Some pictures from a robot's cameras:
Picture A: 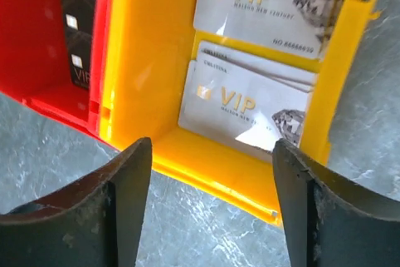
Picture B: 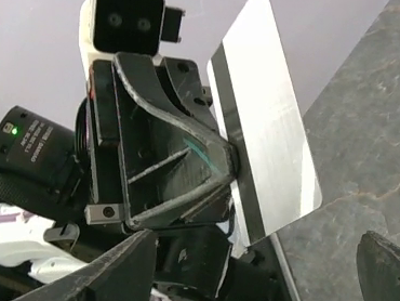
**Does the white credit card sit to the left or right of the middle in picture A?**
Right.

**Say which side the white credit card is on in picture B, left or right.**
Right.

